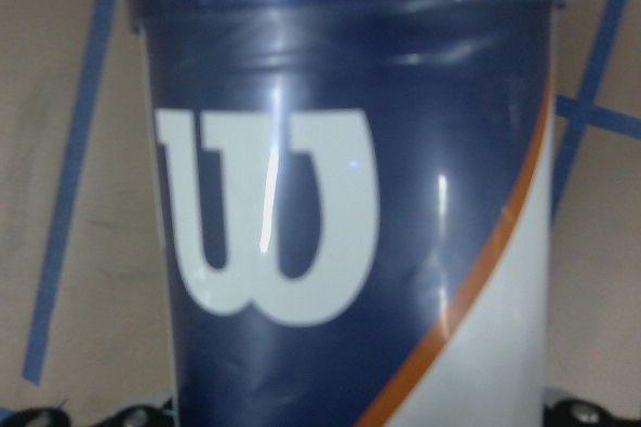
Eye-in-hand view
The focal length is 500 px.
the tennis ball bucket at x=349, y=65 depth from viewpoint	10.3cm.
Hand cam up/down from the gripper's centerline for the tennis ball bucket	Up.
